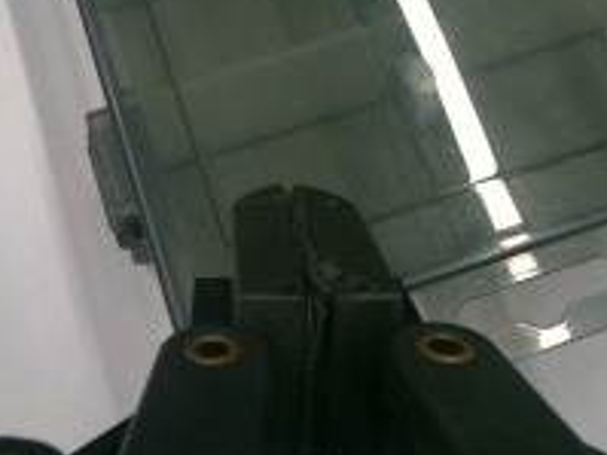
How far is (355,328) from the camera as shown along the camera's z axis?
0.260 feet

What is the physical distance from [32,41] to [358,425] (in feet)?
0.45

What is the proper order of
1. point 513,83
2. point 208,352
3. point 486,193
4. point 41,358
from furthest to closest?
point 513,83
point 41,358
point 486,193
point 208,352

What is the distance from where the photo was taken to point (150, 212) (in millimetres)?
114

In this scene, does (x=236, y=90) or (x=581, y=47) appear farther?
(x=581, y=47)

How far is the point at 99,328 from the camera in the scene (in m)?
0.15

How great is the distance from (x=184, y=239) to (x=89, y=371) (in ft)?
0.19

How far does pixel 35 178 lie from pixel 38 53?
35 mm

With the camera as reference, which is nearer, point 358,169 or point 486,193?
point 486,193

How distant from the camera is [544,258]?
0.13 meters

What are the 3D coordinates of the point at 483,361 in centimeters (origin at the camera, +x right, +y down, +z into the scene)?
(1.8, 1.4, 7.2)

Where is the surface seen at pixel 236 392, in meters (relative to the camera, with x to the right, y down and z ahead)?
(-0.007, 0.016, 0.066)

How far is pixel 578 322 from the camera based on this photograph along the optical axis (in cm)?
12.9

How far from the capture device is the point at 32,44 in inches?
6.60

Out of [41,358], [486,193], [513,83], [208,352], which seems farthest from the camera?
[513,83]

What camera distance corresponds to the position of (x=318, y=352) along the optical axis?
0.265 feet

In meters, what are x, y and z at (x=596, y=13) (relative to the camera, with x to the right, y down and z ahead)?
(0.071, -0.052, 0.167)

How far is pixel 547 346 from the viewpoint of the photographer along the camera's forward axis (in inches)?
5.04

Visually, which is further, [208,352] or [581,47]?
[581,47]

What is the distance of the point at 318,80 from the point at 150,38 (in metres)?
0.06

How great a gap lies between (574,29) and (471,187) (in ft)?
0.25

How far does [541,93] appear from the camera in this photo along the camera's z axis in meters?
0.17
